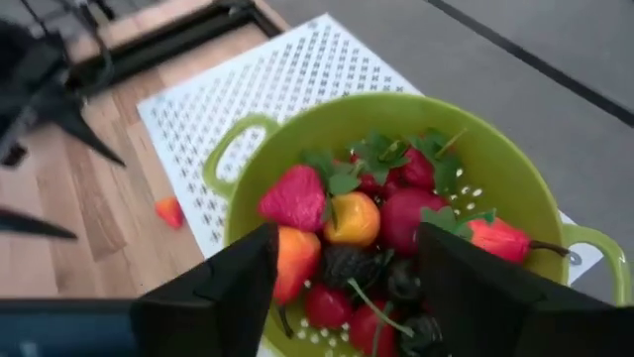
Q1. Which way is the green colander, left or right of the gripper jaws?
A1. right

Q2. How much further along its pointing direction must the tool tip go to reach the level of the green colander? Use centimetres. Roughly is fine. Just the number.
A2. 6

